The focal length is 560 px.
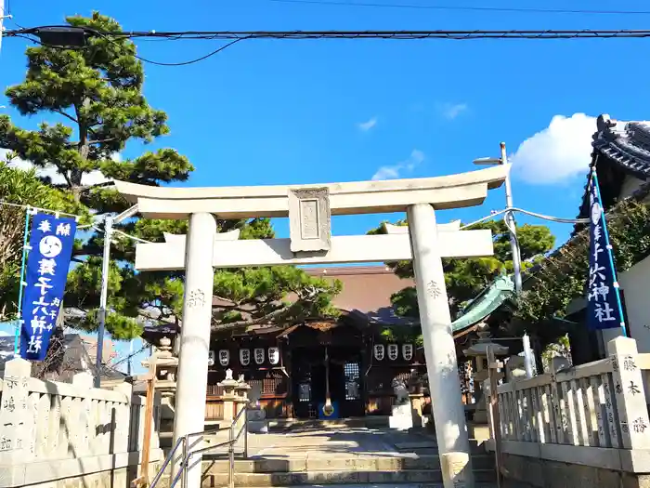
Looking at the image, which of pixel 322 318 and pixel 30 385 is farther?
pixel 322 318

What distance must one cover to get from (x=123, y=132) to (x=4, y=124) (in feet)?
9.93

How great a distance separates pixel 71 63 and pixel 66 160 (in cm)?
276

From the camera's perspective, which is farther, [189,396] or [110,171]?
[110,171]

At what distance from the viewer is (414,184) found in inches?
374

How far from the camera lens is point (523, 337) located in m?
13.2

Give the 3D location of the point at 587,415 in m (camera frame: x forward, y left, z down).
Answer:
(6.41, -3.00, 1.97)

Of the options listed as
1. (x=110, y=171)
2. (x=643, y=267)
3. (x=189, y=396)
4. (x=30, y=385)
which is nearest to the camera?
(x=30, y=385)

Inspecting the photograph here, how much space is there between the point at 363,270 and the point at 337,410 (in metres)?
8.63

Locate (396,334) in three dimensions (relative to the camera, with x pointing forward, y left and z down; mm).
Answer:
(20625, -2616, 3316)

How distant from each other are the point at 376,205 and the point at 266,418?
17.1 metres

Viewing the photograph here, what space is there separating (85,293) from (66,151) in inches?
154

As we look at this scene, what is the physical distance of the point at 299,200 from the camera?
368 inches

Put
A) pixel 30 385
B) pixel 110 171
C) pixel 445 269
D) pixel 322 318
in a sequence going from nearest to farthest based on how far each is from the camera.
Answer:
1. pixel 30 385
2. pixel 110 171
3. pixel 445 269
4. pixel 322 318

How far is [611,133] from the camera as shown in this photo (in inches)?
538

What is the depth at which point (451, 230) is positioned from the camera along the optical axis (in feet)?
31.3

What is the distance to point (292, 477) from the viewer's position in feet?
30.4

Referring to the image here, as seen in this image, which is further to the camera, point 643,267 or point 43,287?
point 643,267

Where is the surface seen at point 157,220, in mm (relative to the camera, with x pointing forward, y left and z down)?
(15273, 4570, -633)

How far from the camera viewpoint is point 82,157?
15477 mm

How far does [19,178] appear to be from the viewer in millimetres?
11820

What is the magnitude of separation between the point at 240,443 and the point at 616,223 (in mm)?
10316

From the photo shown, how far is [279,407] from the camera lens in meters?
24.8
